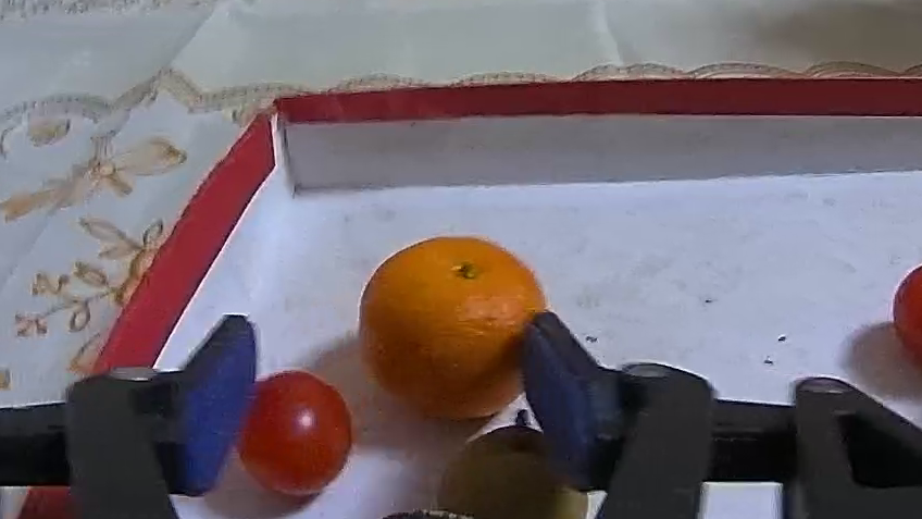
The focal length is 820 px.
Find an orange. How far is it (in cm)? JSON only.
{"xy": [452, 324], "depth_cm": 16.7}
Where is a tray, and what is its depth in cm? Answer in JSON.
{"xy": [712, 100], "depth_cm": 24.6}
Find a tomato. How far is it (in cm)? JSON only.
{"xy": [295, 434], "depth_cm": 14.9}
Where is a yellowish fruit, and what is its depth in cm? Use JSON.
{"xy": [511, 490], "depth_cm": 13.1}
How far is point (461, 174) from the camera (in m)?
0.264
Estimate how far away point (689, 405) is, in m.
0.091
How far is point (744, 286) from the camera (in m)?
0.207
